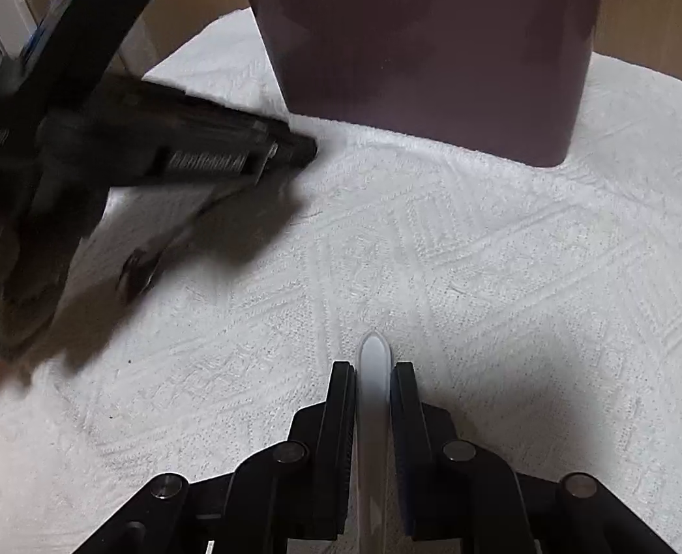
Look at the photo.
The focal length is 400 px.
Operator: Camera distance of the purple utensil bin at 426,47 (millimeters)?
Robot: That's 153 mm.
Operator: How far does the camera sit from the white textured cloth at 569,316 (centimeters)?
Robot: That's 13.1 cm.
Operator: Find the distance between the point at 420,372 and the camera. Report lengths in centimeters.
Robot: The depth is 13.3 cm.
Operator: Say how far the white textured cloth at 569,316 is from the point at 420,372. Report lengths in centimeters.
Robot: Looks like 6.0 cm.
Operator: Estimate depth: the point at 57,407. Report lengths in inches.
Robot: About 6.0 in from the camera.
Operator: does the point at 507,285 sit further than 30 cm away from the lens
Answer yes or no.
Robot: no
